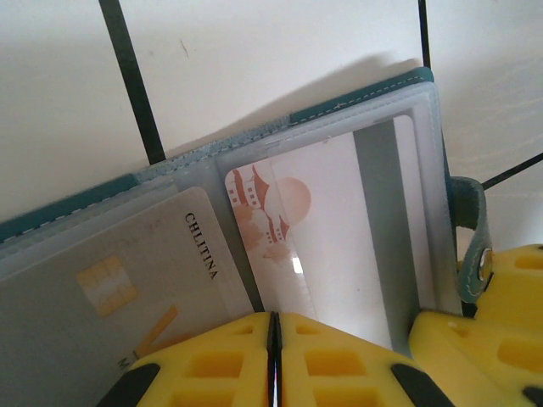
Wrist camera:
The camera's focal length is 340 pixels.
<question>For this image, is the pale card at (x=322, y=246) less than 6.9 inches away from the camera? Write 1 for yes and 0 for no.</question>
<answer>1</answer>
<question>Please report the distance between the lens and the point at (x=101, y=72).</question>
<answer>Around 2.8 inches</answer>
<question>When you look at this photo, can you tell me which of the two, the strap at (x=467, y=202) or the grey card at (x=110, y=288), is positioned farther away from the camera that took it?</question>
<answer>The strap</answer>
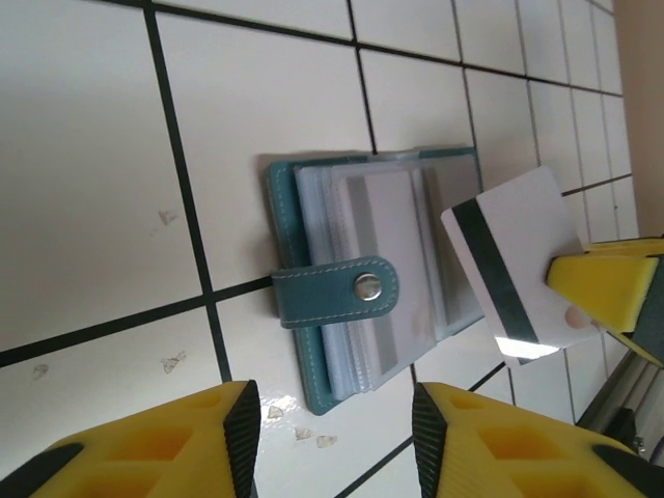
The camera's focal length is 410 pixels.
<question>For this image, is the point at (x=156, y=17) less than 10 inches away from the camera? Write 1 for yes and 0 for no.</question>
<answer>1</answer>
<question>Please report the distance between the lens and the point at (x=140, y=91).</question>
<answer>Around 5.2 inches</answer>
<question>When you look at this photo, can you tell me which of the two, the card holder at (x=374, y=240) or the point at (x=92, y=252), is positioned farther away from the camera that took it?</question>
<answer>The card holder at (x=374, y=240)</answer>
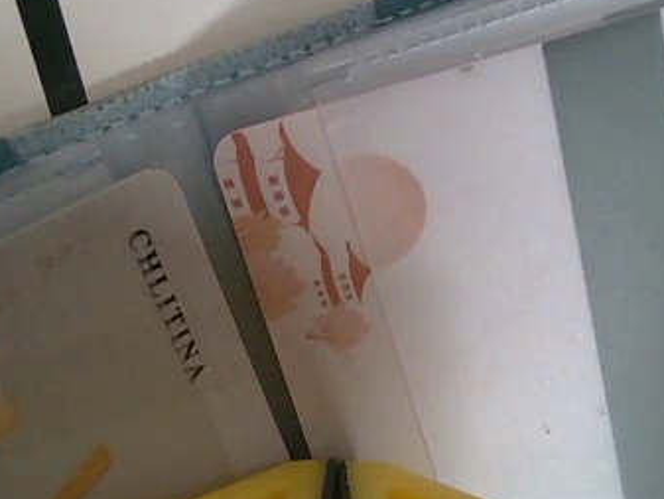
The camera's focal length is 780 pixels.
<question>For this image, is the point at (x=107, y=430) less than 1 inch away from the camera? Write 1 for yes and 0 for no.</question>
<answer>0</answer>
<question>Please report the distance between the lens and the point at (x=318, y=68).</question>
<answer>Around 3.2 inches</answer>
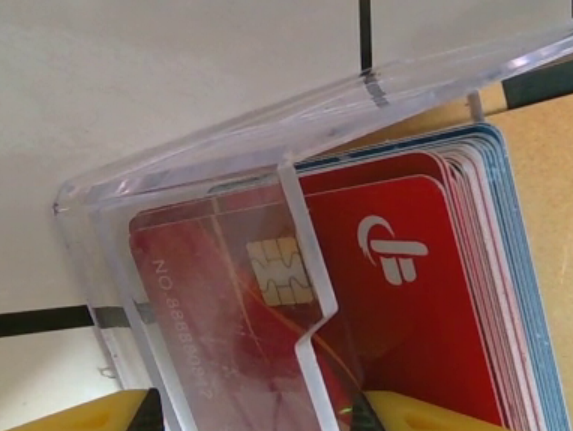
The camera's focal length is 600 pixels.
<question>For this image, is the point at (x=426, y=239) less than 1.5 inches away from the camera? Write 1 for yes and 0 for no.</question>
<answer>0</answer>
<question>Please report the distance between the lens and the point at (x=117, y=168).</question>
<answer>Around 4.3 inches</answer>
